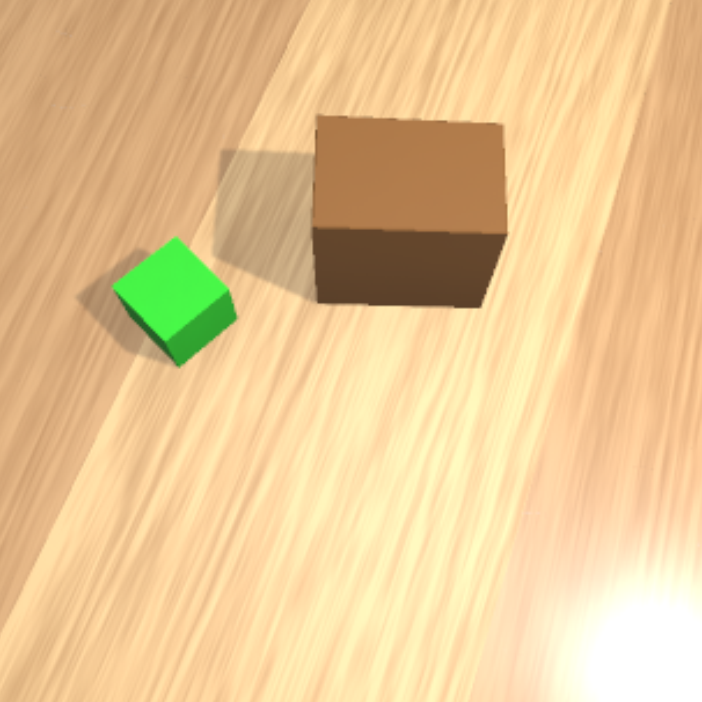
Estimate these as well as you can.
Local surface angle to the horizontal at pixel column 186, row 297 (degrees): 0°
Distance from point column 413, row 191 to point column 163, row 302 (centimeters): 14.2 cm
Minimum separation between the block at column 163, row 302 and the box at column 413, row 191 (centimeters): 4.5 cm
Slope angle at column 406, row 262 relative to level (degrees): 90°
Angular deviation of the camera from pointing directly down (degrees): 19°
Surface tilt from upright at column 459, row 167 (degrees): 90°
